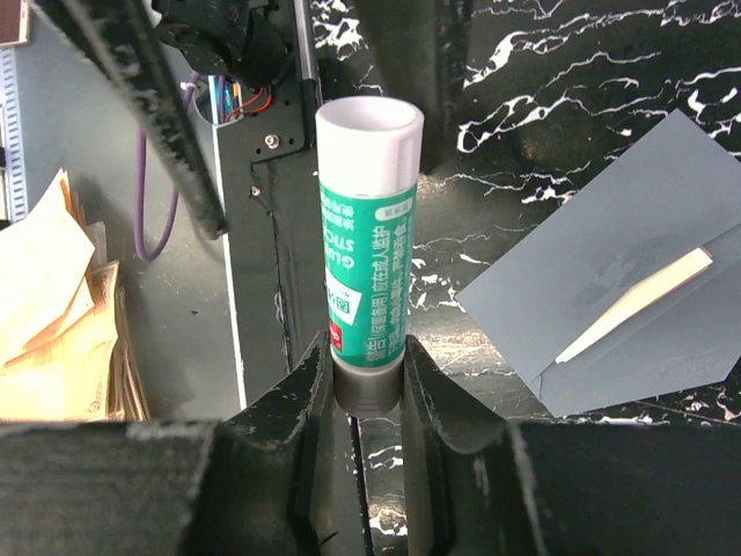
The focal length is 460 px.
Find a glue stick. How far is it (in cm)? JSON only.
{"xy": [368, 136], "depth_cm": 7.3}
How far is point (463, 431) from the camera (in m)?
0.07
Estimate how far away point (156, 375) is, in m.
0.53
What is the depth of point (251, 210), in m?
0.48
